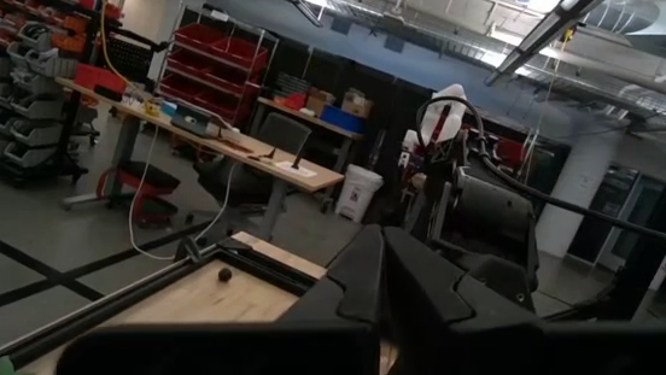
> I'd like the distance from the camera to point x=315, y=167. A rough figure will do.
About 9ft.
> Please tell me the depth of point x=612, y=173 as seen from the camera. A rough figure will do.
About 16ft.
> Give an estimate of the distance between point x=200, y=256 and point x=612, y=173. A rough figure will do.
About 18ft.
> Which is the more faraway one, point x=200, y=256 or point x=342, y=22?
Point x=342, y=22.
